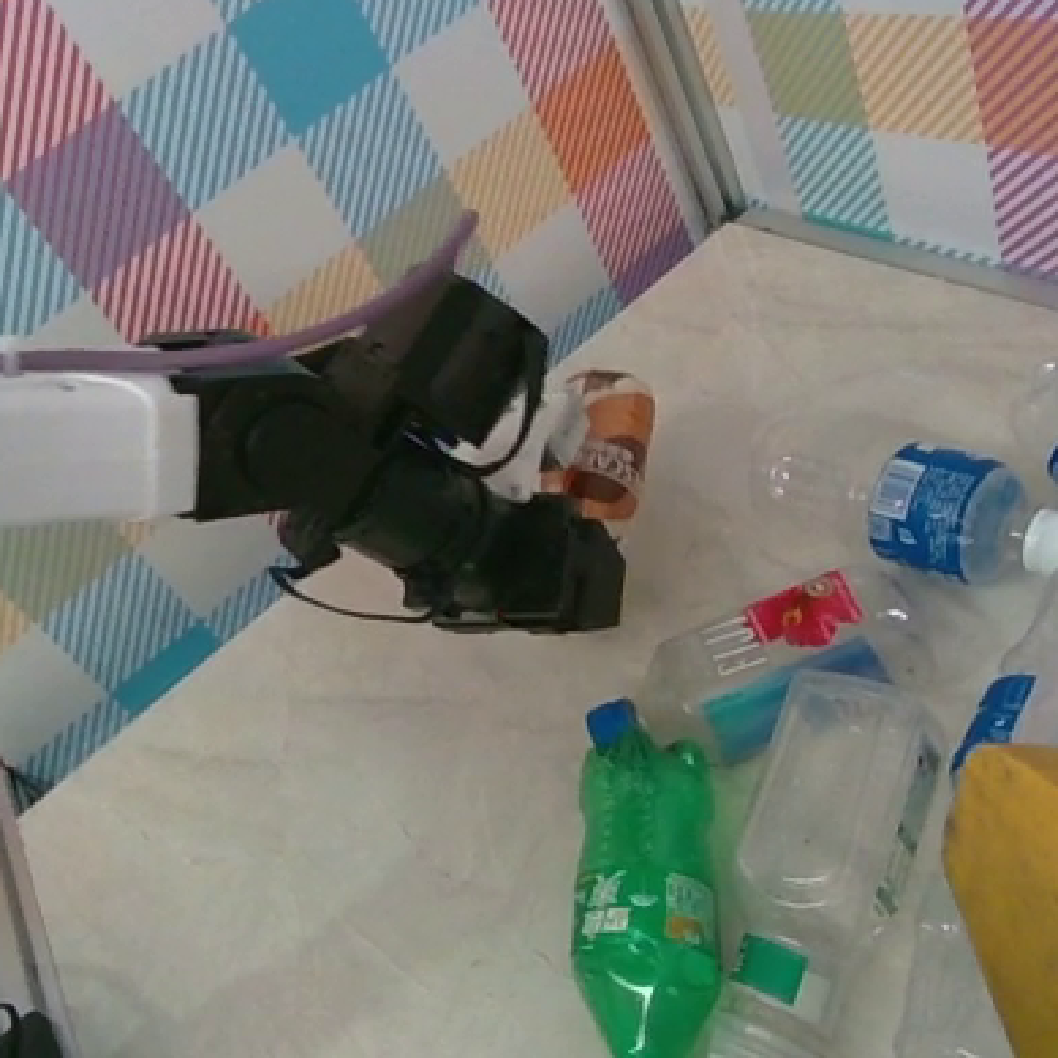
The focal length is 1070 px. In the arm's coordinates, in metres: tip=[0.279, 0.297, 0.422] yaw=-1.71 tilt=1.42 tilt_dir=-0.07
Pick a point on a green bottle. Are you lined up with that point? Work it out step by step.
Green bottle: pixel (643, 879)
Going straight down, the gripper lands: below the picture
Offset right in the picture: about -0.052 m
Offset up in the picture: about 0.191 m
Picture right, in the arm's axes = (cos(yaw), sin(yaw)) = (cos(-1.71), sin(-1.71)) = (-0.139, -0.990)
Picture up, in the arm's axes = (-sin(yaw), cos(yaw)) = (0.990, -0.139)
Move = offset right * picture right + offset up * picture up = -0.052 * (-0.139, -0.990) + 0.191 * (0.990, -0.139) = (0.196, 0.025) m
New position = tip + move = (0.279, 0.297) + (0.196, 0.025) = (0.475, 0.322) m
Length of the move = sqrt(0.196^2 + 0.025^2) = 0.198 m
Lined up (within 0.02 m)? 0.198 >= 0.02, so no
